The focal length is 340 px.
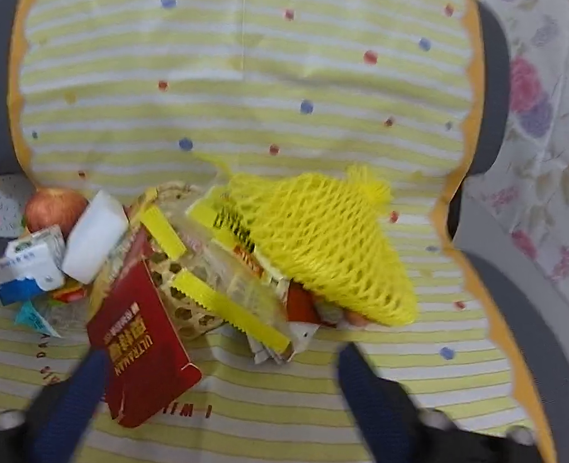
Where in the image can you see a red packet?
(143, 338)

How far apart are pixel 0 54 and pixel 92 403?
0.457 metres

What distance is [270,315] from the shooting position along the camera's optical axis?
21.4 cm

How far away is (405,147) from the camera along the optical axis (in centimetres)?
39.5

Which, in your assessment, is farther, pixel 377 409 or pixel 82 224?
pixel 82 224

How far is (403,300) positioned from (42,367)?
29.6cm

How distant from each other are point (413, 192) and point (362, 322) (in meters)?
0.219

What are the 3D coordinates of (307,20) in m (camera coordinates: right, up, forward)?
(0.036, 0.232, 0.329)

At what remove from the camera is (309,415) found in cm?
21.4

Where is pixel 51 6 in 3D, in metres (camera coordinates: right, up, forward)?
(-0.257, 0.283, 0.276)

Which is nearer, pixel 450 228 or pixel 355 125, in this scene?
pixel 355 125

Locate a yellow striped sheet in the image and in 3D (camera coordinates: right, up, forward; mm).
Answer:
(249, 450), at (-17, -136, 184)

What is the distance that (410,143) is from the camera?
393mm

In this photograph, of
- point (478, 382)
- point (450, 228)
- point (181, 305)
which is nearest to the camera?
point (181, 305)

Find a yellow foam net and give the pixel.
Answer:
(324, 244)

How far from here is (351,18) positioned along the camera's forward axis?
13.15 inches

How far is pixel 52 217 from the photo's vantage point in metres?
0.326

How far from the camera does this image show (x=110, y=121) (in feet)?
1.084

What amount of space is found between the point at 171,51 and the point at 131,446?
0.357 metres

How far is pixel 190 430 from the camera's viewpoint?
7.31 inches
